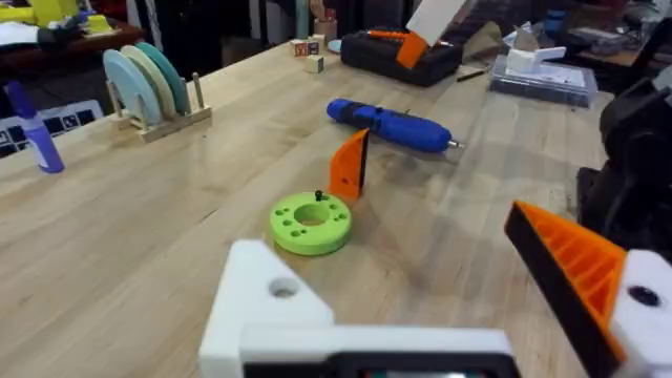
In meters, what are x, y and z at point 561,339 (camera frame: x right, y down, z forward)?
(0.195, 0.126, 0.327)

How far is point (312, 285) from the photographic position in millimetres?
361

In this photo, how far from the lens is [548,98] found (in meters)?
0.757

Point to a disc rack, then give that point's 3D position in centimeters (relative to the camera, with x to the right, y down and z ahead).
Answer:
(152,85), at (-25.4, -15.1, 53.9)

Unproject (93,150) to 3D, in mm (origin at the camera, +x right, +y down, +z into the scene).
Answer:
(-337, -60, 539)

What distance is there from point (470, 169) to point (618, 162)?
18.3 cm

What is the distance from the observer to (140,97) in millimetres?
535

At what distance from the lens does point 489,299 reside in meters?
0.358

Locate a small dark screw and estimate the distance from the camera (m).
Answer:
[318, 196], 0.432 m

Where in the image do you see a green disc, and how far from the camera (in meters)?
[310, 222], 0.430 meters

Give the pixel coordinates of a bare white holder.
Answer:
(267,299)

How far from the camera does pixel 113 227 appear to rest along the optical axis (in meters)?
0.414

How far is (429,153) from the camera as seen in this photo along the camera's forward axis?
575 millimetres

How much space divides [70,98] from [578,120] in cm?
155.3

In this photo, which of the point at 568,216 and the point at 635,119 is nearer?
the point at 635,119

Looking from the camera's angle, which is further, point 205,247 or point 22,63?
point 22,63

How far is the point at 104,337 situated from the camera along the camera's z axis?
0.309 m

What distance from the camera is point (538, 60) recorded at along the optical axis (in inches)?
30.36

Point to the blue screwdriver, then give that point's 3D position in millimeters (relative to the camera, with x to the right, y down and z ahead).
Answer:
(391, 124), at (87, -103, 574)

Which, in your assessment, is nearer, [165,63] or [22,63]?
[165,63]

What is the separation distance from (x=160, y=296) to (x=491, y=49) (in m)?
1.498

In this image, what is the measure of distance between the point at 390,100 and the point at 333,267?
17.59 inches
